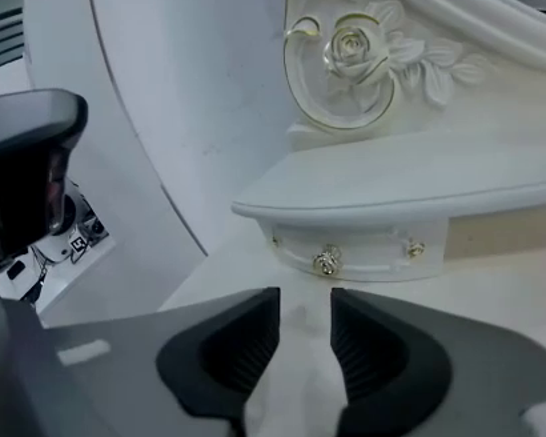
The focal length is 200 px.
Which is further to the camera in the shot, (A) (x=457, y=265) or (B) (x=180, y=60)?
(B) (x=180, y=60)

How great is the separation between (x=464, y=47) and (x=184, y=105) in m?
0.494

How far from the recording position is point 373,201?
0.365 feet

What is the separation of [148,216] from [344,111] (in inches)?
28.58

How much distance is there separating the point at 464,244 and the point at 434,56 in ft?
0.582

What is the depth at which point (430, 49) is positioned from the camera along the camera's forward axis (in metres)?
0.106

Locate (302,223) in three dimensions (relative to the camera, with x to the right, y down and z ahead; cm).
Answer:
(2.0, 0.3, 13.6)

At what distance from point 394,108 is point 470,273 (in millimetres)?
169

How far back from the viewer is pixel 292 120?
282mm

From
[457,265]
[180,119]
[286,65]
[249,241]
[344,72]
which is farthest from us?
[180,119]

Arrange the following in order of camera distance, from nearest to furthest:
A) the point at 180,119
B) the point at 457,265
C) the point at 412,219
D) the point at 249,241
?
1. the point at 412,219
2. the point at 457,265
3. the point at 249,241
4. the point at 180,119

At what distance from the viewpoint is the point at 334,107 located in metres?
0.188

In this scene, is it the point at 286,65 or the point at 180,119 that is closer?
the point at 286,65

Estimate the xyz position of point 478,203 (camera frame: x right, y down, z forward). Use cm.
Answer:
(10.7, -0.4, 7.3)

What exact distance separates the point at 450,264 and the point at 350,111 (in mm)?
180

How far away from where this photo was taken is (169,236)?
2.453 ft

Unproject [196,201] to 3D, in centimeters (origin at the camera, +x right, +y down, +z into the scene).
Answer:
(-24.4, -4.9, 63.0)

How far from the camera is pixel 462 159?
0.335ft

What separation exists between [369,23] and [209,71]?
0.975 ft

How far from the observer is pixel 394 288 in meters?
0.148

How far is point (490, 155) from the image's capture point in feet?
0.296

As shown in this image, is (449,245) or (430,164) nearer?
(430,164)

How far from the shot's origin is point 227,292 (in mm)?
237
